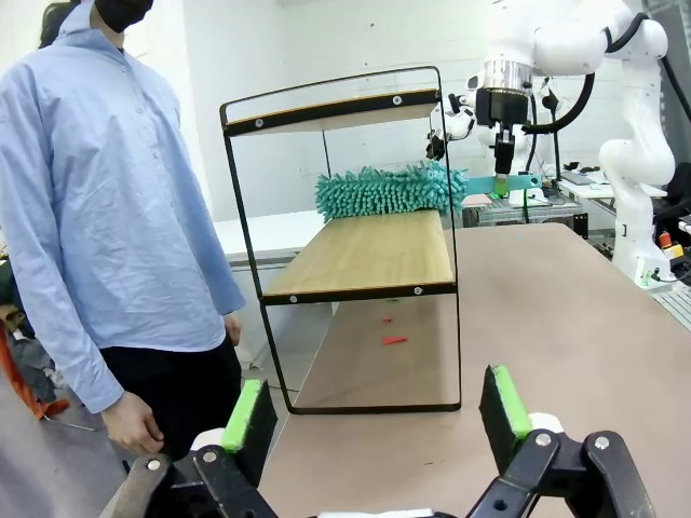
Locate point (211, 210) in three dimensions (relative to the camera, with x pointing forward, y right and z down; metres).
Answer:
(1.959, -0.706, -0.284)

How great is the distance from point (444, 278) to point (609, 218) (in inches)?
158.72

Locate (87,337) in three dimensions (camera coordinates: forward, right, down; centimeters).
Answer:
(48.6, -38.2, 10.7)

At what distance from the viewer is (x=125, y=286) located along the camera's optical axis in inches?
21.49

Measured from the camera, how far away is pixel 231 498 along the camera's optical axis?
81 mm

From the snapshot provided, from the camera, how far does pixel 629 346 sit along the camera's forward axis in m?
0.45

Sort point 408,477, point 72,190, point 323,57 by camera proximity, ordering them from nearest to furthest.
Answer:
1. point 408,477
2. point 72,190
3. point 323,57

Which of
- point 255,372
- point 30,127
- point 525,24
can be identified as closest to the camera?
point 30,127

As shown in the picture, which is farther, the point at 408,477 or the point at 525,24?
the point at 525,24

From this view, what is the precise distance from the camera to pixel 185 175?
687 millimetres

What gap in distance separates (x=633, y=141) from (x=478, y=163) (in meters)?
2.73

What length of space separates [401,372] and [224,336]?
36.7 centimetres

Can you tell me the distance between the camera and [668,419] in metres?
0.31

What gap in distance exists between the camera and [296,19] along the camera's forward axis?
319.6cm

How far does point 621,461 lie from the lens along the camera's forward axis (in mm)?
71

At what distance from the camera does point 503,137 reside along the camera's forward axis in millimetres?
584

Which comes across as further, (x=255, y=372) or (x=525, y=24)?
(x=255, y=372)

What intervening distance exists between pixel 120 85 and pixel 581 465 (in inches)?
28.91

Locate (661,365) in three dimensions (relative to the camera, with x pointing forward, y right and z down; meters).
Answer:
(0.393, 0.426, 0.135)

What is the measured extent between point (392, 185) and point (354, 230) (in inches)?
5.83

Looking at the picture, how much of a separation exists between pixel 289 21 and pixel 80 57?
338.2cm

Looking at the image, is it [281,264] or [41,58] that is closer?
[41,58]

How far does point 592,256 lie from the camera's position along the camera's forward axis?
78.3cm
